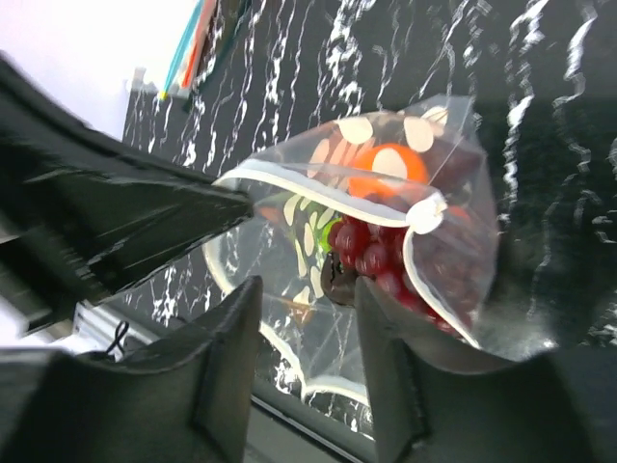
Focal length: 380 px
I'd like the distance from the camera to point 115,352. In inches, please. 27
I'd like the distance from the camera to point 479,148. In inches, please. 14
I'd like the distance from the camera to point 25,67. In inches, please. 26
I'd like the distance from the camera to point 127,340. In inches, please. 27
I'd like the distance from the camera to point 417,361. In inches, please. 3
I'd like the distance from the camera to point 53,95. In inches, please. 27
